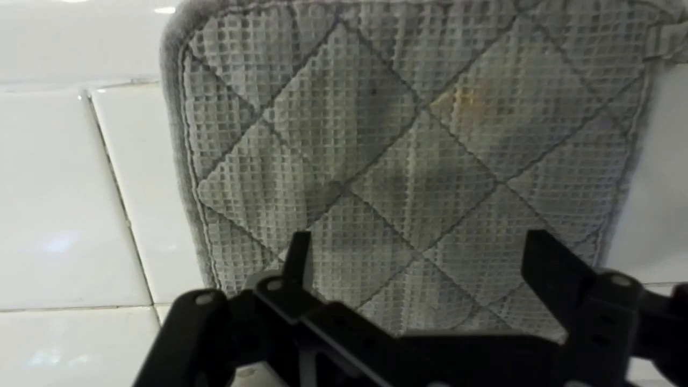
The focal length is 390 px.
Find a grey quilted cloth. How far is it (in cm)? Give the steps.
Position in the image: (414, 128)
Edges: (177, 168), (632, 168)
Span in pixels = 632 - 177 = 455 px
Real span ≈ 19.2 cm
Distance from the camera = focal length · real span / span in pixels = 390 · 19.2 / 455 = 16.5 cm
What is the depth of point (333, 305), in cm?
9.8
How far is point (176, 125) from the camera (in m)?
0.163
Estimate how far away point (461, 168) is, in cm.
16.6
